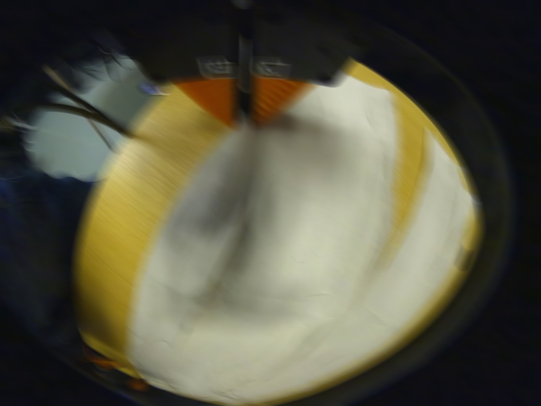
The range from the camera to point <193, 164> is 120 mm.
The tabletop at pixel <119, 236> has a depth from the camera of 111 mm.
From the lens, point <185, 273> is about 120 mm away.
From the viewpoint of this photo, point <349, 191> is 135 mm away.
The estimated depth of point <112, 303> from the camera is 108 mm.
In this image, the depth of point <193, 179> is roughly 121 mm.
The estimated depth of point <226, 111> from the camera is 104 mm.
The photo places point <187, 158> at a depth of 120 mm.
